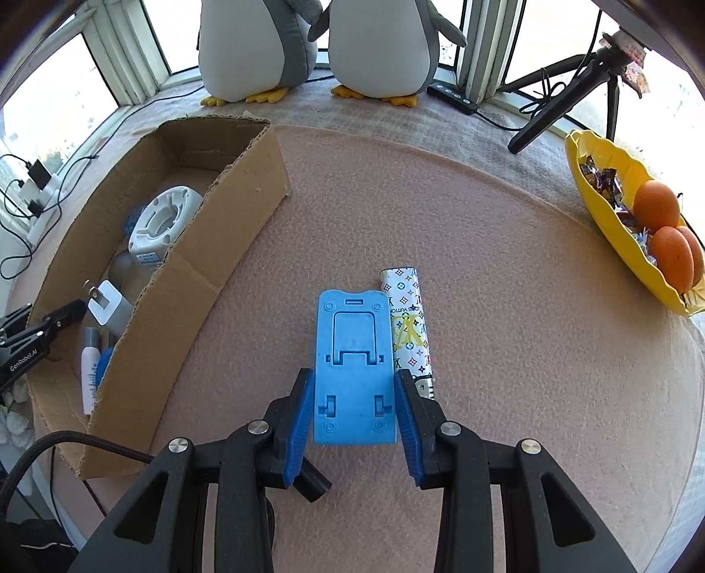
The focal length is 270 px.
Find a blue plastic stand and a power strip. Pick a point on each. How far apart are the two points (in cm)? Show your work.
Blue plastic stand: at (352, 334), depth ≈ 12.6 cm
Power strip: at (454, 99), depth ≈ 24.2 cm
Difference in the image plane ≈ 28.9 cm
Depth difference = 24.2 - 12.6 = 11.6 cm
Straight-line distance = √(difference in the image plane² + depth difference²) = √(28.9² + 11.6²) = 31.1 cm
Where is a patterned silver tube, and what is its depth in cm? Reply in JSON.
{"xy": [407, 318], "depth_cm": 15.0}
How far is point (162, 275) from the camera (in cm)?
10.8
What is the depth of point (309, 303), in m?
0.17
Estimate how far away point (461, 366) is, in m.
0.15
